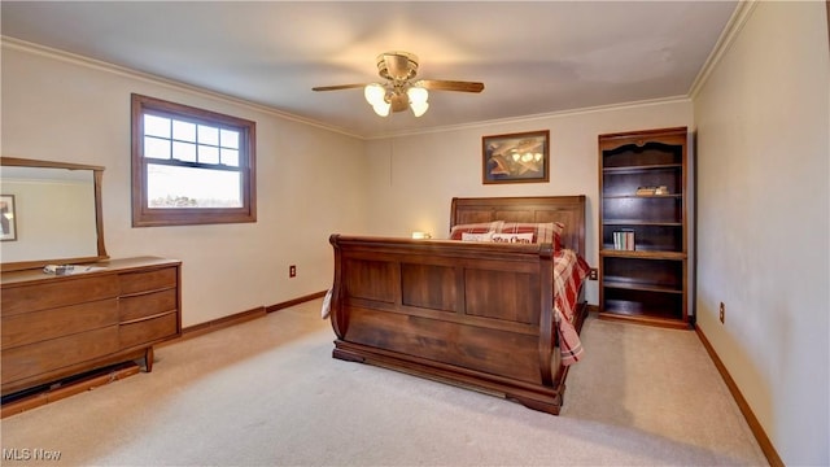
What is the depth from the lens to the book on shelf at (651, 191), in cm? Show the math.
Edges: (635, 192), (667, 190)
True span across the view: about 31.8 cm
Span in the image = sqrt((667 - 635)^2 + (192 - 190)^2) = 32 px
Focal length: about 380 px
Depth = focal length * true span / span in the image = 380 * 31.8 / 32 = 377.6 cm
